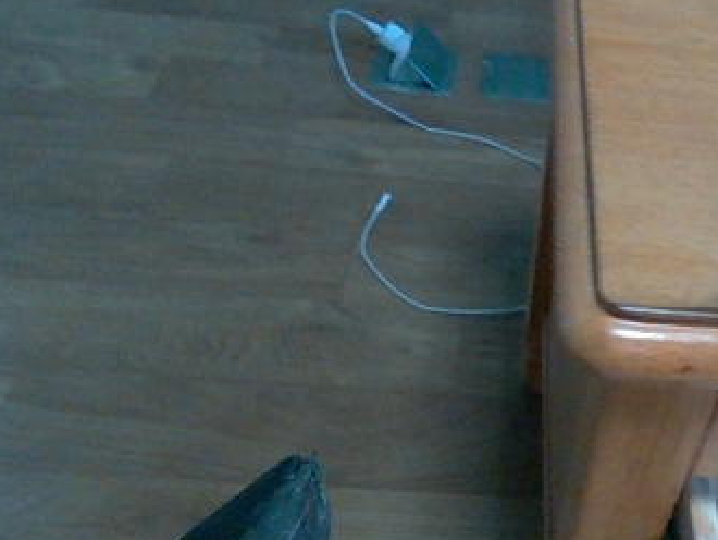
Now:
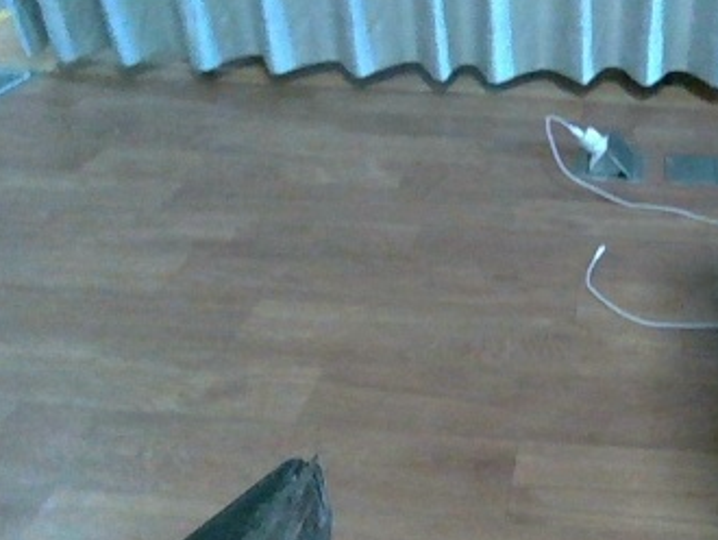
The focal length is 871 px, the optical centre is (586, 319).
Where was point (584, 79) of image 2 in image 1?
out of view
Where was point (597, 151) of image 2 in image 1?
[399, 52]
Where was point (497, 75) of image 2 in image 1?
out of view
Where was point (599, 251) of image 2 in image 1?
[382, 200]
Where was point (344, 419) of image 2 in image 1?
[34, 453]
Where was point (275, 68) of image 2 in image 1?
out of view
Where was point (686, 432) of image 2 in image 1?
[449, 463]
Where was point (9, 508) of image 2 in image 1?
out of view
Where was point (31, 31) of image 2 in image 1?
out of view
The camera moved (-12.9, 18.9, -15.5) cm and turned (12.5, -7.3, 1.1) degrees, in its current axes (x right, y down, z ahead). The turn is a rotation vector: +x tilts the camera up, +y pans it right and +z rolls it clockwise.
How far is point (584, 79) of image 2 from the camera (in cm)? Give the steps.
Same point in image 1: out of view, so can't triangulate
Estimated depth ≈ 174.1 cm
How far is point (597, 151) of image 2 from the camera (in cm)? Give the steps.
Same point in image 1: (399, 52)
Lens distortion: small
Without the rotation = (399, 52) rotated by (-12.5, 7.3, -1.1) degrees = (515, 255)
Disparity in y = 255 - 151 = 104 px
Pixels from centre = 255 - 319 = -64 px
Depth = (focal length · move down - pixels from centre · move ahead) / disparity = (871 · 18.9 - (-64) · (-15.5)) / 104 = (16461.9 - 992) / 104 = 15469.9 / 104 = 148.7 cm
